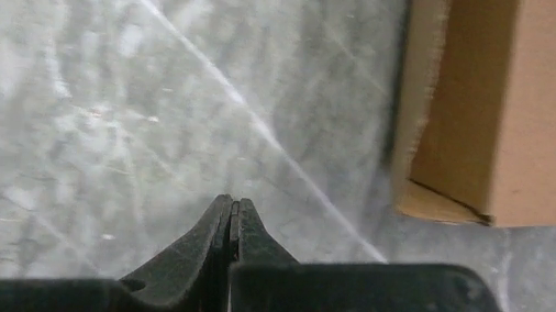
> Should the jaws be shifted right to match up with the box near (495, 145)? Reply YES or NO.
YES
